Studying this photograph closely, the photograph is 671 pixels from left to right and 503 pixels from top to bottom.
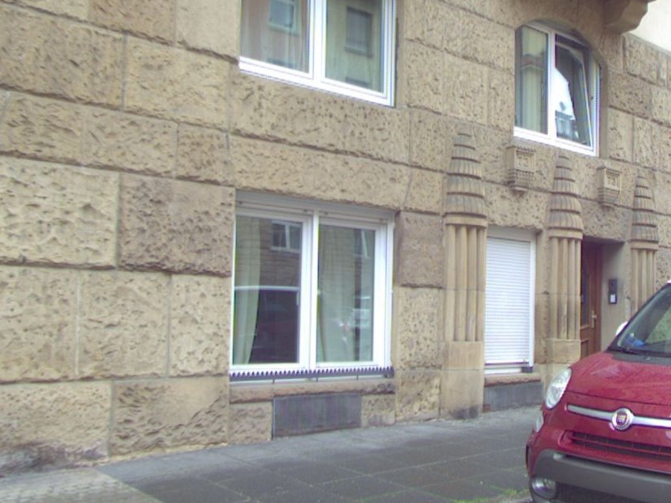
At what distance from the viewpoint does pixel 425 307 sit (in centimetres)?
864

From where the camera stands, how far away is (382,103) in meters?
8.39

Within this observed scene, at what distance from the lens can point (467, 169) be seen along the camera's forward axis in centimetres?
896

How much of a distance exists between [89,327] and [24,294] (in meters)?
0.55

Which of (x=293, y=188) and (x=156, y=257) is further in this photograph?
(x=293, y=188)

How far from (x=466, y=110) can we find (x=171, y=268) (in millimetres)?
4050

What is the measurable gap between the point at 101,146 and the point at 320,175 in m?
2.16

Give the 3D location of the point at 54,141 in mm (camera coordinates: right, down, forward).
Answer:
(-2123, -793, 6258)

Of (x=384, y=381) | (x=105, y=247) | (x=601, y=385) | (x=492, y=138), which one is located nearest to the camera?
(x=601, y=385)

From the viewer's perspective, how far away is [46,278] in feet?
20.4

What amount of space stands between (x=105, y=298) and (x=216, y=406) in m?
1.36

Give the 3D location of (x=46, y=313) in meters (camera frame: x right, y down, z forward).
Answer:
(-2.17, 0.45, 6.19)

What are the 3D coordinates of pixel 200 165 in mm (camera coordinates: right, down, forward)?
(-1148, -711, 7046)

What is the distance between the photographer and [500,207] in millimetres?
9487

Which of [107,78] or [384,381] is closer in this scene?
[107,78]

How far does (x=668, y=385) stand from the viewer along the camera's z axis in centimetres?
431

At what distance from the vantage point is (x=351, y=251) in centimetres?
1043

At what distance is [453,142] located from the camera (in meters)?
9.00

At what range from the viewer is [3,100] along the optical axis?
6048 millimetres

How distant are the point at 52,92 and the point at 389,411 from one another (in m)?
4.30

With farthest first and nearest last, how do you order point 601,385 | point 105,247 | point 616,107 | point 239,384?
point 616,107 → point 239,384 → point 105,247 → point 601,385

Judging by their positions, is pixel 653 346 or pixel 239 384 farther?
pixel 239 384

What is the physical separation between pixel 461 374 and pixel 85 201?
14.4ft
